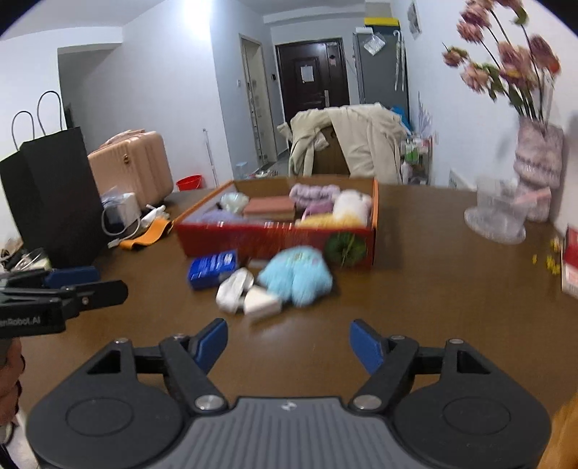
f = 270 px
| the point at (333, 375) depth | 9.4 inches |
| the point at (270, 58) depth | 139.1 inches |
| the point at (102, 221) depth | 23.1 inches |
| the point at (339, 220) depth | 14.7 inches |
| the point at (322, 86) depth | 152.0 inches |
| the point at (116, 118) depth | 105.7 inches |
